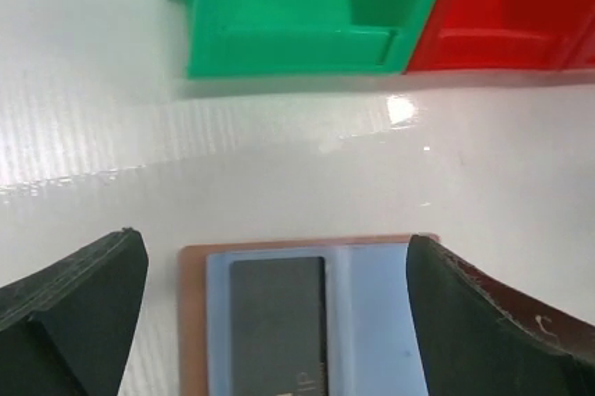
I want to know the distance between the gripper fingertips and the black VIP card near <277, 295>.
About 143 mm.
